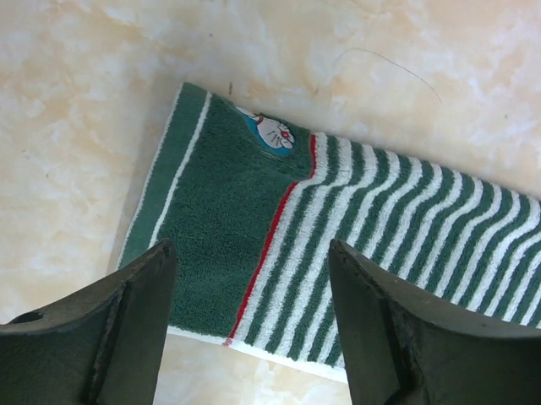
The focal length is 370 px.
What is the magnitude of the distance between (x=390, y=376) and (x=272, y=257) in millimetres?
164

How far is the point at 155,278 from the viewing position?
11.5 cm

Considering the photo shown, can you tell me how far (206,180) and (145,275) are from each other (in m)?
0.12

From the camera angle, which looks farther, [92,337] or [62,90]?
[62,90]

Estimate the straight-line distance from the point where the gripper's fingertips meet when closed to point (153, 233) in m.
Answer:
0.10

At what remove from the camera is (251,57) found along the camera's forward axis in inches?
9.02

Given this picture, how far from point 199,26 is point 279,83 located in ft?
0.20

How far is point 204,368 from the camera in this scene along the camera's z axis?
267 millimetres

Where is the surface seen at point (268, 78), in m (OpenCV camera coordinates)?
(-0.002, -0.080, 0.233)

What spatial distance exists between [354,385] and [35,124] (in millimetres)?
227

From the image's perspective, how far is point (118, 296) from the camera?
0.285 feet

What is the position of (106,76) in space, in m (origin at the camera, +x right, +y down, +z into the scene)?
(-0.101, -0.078, 0.218)

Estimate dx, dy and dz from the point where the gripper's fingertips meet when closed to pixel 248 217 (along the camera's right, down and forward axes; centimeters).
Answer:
(-0.7, -1.0, 9.0)

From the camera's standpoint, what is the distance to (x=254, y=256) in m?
0.24

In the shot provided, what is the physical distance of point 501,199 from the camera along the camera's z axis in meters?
0.27

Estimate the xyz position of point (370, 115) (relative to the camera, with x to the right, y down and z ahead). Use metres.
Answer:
(0.067, -0.059, 0.248)

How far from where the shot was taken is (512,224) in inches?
10.79

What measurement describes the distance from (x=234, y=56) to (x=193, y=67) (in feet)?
0.09

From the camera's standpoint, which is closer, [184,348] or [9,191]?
[9,191]

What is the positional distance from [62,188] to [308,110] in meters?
0.17

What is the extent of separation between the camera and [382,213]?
257 mm

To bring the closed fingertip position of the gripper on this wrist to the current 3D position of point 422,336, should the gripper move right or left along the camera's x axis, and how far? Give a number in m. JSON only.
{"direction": "right", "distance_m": 0.037}

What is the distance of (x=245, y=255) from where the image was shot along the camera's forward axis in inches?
9.60

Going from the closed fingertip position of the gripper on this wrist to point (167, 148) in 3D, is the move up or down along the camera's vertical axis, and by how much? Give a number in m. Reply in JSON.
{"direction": "up", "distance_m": 0.052}

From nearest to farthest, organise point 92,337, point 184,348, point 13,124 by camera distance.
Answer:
point 92,337 < point 13,124 < point 184,348

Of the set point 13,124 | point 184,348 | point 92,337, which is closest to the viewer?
point 92,337

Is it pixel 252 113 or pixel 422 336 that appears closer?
pixel 422 336
